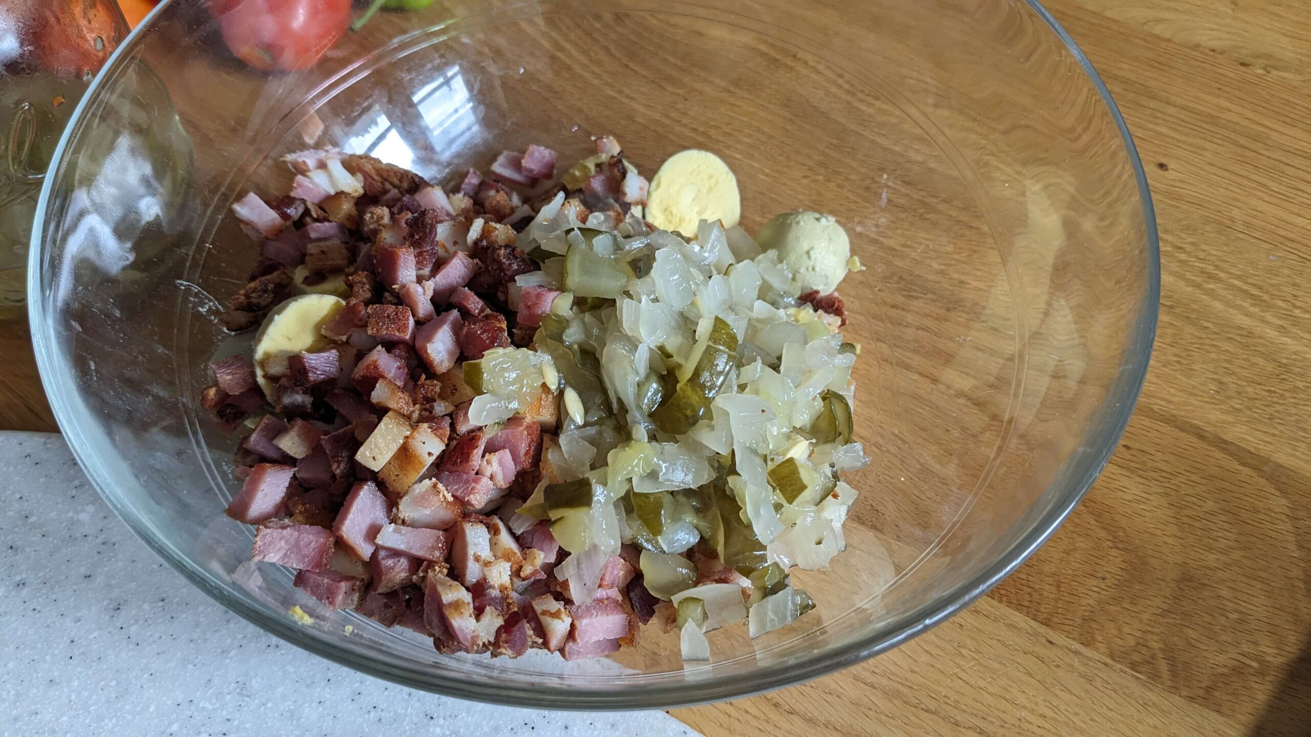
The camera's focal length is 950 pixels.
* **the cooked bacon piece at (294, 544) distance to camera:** 8 inches.
